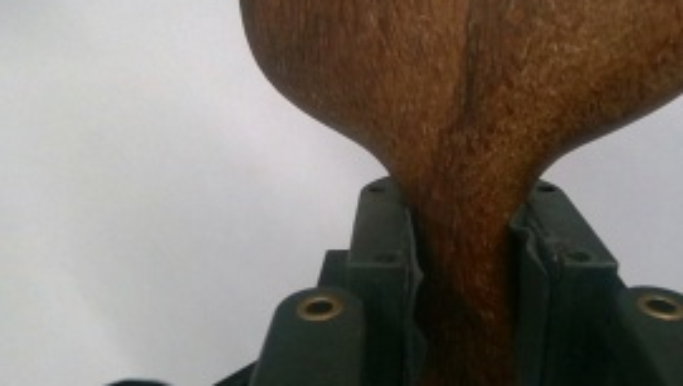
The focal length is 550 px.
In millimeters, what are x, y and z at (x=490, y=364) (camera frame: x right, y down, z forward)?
(22, 25, 78)

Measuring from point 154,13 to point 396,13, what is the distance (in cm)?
26.4

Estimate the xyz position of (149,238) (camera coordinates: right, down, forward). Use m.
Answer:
(-0.076, 0.018, 0.233)

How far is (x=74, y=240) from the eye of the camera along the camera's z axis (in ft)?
0.773

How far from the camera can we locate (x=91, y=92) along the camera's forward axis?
27.9 centimetres

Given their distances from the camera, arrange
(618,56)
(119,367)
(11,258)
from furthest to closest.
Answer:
(11,258) → (119,367) → (618,56)

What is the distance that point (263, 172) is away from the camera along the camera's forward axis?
9.64 inches

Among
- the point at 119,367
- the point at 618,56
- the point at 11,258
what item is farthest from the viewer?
the point at 11,258

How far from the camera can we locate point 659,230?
211mm

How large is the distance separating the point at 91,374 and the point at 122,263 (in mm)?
43

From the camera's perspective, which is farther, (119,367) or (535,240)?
(119,367)

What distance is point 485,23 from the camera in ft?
0.241

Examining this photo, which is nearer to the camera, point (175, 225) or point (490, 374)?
point (490, 374)

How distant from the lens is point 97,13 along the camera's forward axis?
310mm

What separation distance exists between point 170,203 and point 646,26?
0.676 feet

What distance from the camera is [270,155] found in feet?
0.819

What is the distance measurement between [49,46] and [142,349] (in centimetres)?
17.7

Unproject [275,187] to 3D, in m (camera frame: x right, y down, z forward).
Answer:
(-0.027, -0.002, 0.240)

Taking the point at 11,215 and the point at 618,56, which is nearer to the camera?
the point at 618,56

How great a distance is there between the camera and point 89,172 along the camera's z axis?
0.253 metres

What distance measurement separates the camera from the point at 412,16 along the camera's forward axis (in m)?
0.075

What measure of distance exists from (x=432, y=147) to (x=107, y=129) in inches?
8.82

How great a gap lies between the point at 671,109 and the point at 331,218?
0.552 feet
